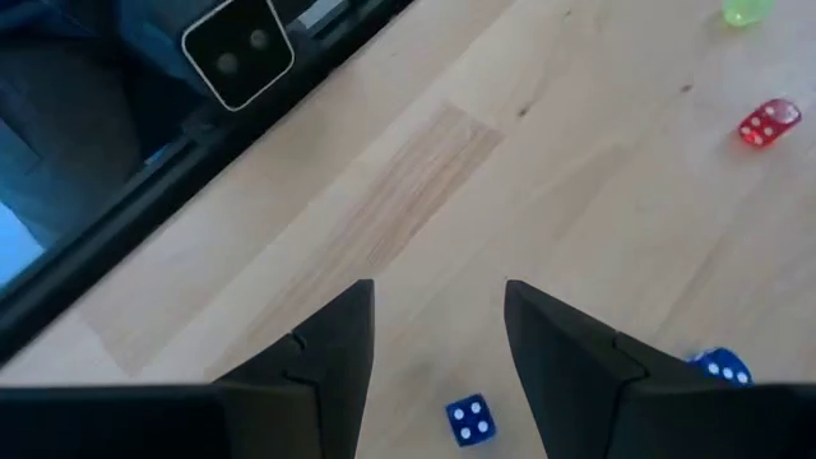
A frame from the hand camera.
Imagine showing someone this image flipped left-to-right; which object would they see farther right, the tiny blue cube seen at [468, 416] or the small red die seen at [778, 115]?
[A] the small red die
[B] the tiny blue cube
[B] the tiny blue cube
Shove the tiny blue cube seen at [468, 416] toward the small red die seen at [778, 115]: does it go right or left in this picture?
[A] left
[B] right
[B] right
